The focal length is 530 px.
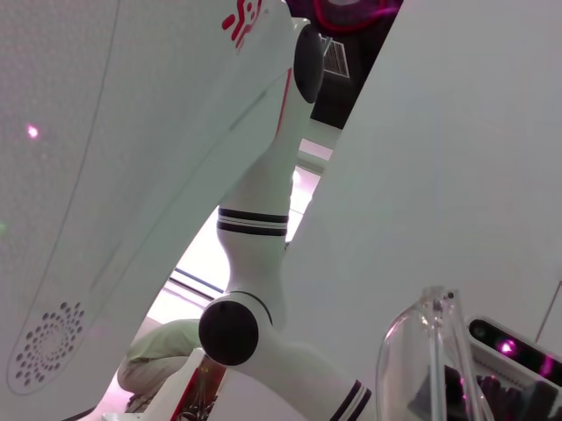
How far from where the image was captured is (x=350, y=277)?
0.733 meters

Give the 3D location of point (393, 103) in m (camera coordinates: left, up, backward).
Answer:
(-0.152, 0.154, -0.759)

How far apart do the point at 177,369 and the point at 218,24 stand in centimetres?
187.0

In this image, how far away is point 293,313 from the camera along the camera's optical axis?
74.1 cm

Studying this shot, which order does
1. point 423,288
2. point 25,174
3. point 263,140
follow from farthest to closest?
point 423,288 → point 263,140 → point 25,174

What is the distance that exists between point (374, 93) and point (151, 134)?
0.587 m

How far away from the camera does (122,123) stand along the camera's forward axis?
0.680 ft

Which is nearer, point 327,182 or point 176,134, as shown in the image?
point 176,134

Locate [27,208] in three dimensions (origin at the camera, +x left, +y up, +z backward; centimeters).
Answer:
(9.0, 0.1, -18.5)

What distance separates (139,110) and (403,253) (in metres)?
0.563

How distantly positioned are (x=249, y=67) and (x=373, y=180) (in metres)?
0.485

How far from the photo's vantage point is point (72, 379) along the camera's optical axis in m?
0.267

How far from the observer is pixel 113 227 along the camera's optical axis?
9.38 inches

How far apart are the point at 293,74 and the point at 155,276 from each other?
175mm

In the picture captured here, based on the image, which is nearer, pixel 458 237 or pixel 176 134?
pixel 176 134

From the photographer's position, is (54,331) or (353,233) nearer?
(54,331)

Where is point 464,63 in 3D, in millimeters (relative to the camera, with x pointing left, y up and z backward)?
(-246, 206, -743)

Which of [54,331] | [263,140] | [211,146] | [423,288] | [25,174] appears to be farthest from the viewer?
[423,288]

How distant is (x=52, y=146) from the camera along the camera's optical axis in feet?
0.599

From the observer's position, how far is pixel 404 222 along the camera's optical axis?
0.729 metres

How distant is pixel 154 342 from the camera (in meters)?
2.010

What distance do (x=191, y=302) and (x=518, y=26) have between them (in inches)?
123.82

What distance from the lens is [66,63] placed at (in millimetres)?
171
